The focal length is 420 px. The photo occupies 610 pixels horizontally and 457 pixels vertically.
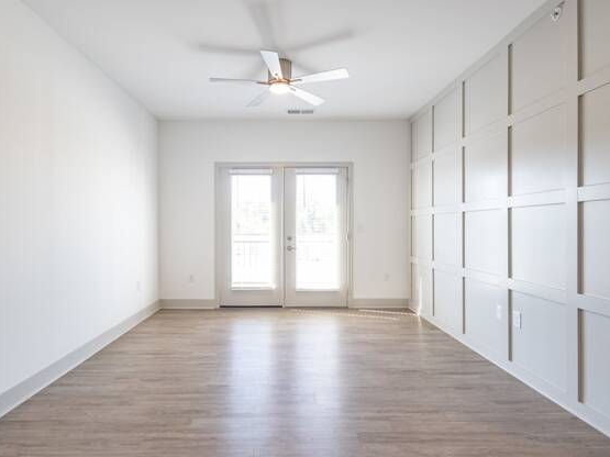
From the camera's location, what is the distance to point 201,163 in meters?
6.30

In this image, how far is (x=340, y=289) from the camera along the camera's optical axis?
6.30 m

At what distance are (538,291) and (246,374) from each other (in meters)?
2.34

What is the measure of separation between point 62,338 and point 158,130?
144 inches

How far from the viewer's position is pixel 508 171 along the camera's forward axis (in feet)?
11.1

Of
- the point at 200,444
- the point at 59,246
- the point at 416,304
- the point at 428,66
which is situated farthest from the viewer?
the point at 416,304

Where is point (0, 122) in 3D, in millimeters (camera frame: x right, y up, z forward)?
(-1972, 688, 2768)

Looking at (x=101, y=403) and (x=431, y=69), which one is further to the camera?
(x=431, y=69)

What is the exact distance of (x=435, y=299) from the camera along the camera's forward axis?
5.08m

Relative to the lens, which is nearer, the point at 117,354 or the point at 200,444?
the point at 200,444

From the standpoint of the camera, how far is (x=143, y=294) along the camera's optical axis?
18.2 ft

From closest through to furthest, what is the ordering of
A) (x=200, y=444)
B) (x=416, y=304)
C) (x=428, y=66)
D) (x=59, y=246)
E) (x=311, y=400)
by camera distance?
(x=200, y=444), (x=311, y=400), (x=59, y=246), (x=428, y=66), (x=416, y=304)

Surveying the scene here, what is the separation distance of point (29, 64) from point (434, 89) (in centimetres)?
394

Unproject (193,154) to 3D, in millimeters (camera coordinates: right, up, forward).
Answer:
(-1658, 1113, 6292)

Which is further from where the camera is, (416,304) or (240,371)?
(416,304)

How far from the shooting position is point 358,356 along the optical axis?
3.87m

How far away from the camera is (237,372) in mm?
3460

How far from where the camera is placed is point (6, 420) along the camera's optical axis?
2.67 meters

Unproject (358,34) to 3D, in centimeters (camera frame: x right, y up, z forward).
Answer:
(45, 162, 344)

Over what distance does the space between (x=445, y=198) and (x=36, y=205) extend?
3.97 meters

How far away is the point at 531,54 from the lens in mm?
3095

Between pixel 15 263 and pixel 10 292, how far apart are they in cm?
20

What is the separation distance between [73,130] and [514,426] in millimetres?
4101
